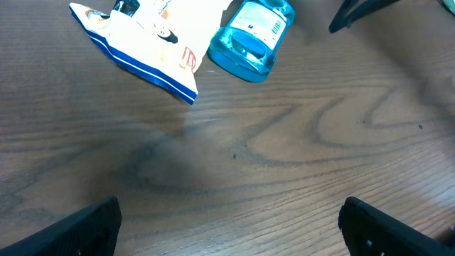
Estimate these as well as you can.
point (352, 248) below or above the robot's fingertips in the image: below
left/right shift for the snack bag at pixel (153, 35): 2.6in to the left
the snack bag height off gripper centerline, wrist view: 2.2in up
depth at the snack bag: 8.1in
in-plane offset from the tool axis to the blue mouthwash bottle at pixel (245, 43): 0.7in to the right / 1.8in up
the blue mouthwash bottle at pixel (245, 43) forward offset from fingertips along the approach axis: 8.1in
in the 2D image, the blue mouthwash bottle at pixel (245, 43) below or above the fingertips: above
